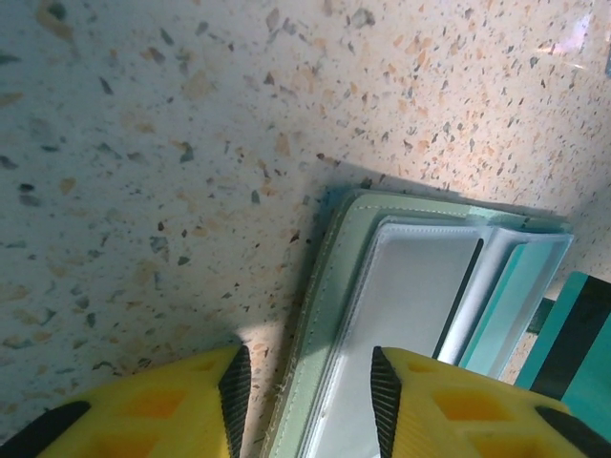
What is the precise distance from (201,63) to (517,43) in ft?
0.307

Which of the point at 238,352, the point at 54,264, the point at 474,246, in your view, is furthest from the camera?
the point at 474,246

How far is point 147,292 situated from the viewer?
7.2 cm

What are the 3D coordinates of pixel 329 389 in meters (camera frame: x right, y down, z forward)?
(0.007, 0.046, 0.105)

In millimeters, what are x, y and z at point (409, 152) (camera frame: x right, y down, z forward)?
(27, -20, 98)

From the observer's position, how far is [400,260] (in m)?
0.100

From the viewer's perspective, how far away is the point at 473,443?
0.055 meters

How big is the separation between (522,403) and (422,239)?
0.048 meters

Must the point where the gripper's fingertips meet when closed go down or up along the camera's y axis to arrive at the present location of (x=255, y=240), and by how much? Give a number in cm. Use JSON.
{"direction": "up", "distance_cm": 3.2}

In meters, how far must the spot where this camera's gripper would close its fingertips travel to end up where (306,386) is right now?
0.014

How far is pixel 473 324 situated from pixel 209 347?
0.338 feet

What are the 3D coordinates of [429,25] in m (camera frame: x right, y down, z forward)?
(0.028, -0.047, 0.085)

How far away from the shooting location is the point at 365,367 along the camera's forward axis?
4.39 inches

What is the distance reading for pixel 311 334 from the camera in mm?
96

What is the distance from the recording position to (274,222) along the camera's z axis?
0.269ft

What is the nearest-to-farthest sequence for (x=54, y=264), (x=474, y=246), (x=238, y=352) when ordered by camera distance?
(x=54, y=264), (x=238, y=352), (x=474, y=246)

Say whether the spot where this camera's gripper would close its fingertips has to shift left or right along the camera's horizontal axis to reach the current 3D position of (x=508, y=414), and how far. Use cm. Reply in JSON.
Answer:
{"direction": "right", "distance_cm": 3.2}

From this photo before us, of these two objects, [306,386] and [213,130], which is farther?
[306,386]

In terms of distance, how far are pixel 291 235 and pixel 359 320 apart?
32mm

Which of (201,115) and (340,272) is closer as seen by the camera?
(201,115)

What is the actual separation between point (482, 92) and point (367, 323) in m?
0.073

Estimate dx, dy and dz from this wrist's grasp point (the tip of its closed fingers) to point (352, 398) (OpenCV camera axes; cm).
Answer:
(1.3, 1.8, 2.1)

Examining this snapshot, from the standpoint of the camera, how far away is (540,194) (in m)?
0.153

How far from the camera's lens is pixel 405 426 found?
0.064 metres

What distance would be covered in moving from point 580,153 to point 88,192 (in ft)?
0.611

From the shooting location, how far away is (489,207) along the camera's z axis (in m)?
0.133

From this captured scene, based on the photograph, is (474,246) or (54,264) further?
(474,246)
